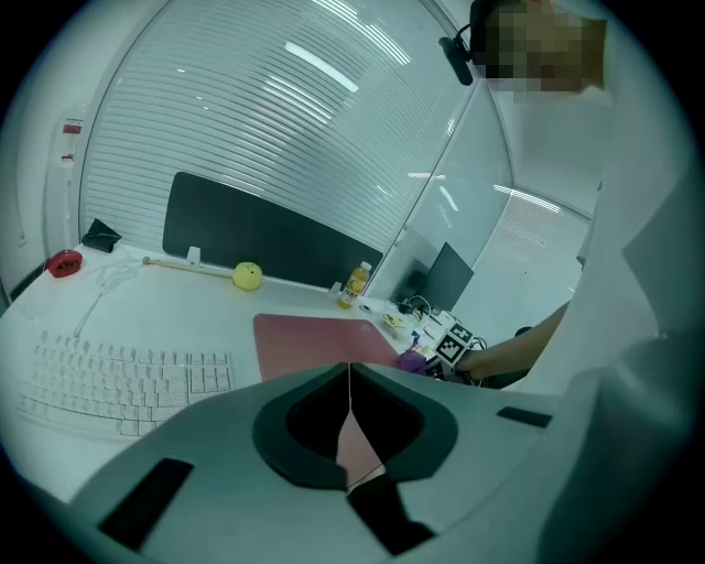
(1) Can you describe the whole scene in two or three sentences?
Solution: A white desk stands against a glass partition with horizontal blinds, and a long dark panel rests along its back edge. On the desk are a white keyboard, a reddish mat, a yellow ball at the end of a stick, a bottle of yellow-orange liquid and a red object at the left. At the right, a person with a blurred face reaches toward a cluttered area with black-and-white square markers and a dark screen behind it, while the gripper's jaws fill the bottom of the view.
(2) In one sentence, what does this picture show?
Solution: A fisheye view from a gripper shows a white desk with a keyboard, a reddish mat and assorted small items, with a person off to the right.
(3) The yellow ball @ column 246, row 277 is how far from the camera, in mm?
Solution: 413
